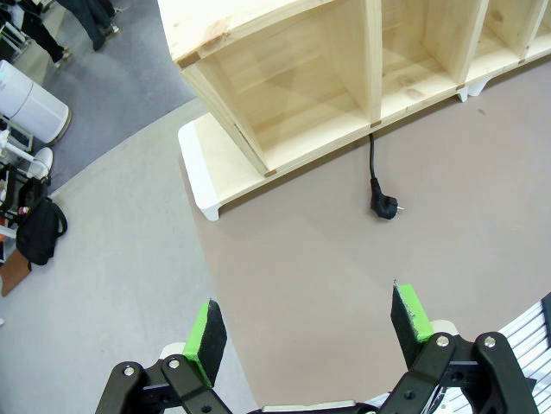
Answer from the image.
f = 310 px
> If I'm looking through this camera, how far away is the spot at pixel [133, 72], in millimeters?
2030 millimeters.
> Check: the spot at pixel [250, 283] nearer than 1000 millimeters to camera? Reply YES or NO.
YES.
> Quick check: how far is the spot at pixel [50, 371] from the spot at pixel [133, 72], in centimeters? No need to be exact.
224 centimeters.
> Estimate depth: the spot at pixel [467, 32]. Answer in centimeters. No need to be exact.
35 centimeters.
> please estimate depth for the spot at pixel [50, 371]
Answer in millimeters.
1531 millimeters.
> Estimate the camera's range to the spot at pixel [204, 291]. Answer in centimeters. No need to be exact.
143 centimeters.
